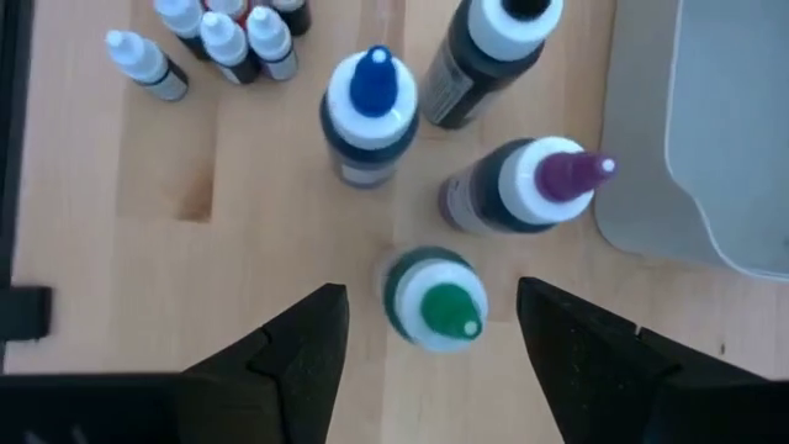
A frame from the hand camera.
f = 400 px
- Between the green-tipped food colouring bottle at (432, 284) and the white cap at (136, 53), which has the smaller pixel column number, counting from the image's left edge: the white cap at (136, 53) or the green-tipped food colouring bottle at (432, 284)?
- The white cap.
- From the viewpoint of someone facing the lens, which side is the green-tipped food colouring bottle at (432, 284) on when compared to the white cap at (136, 53), left or right?
- Left.
